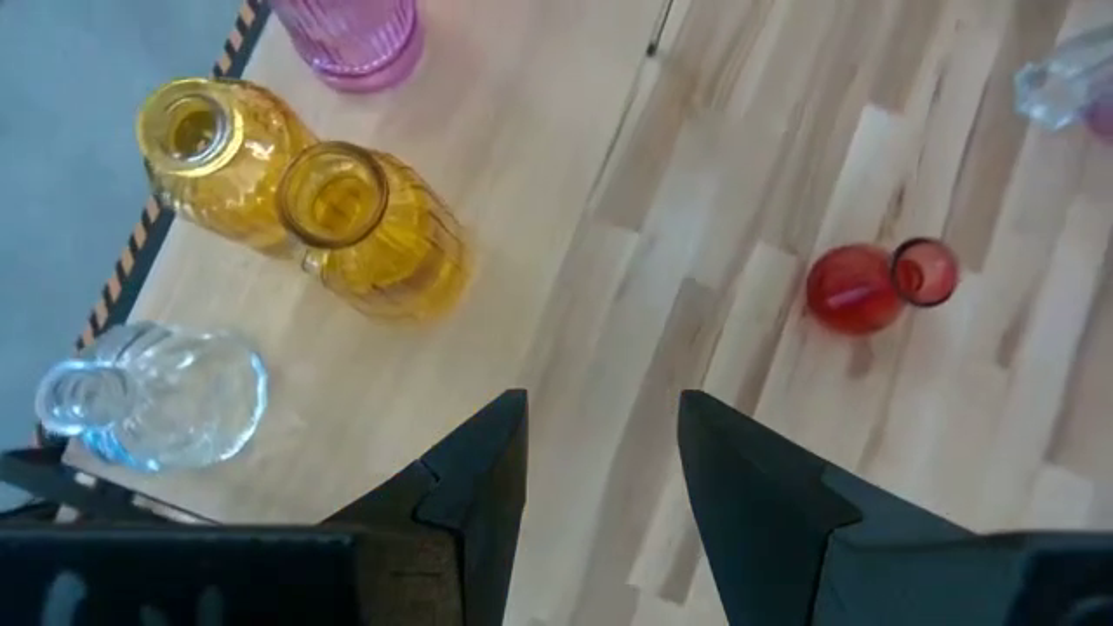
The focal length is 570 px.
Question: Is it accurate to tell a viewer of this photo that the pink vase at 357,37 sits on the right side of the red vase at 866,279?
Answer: No.

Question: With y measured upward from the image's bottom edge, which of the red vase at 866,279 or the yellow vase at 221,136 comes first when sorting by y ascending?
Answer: The red vase.

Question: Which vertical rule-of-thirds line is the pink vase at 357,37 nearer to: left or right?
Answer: Left.

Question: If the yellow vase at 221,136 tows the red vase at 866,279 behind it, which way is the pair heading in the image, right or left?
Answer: Left.

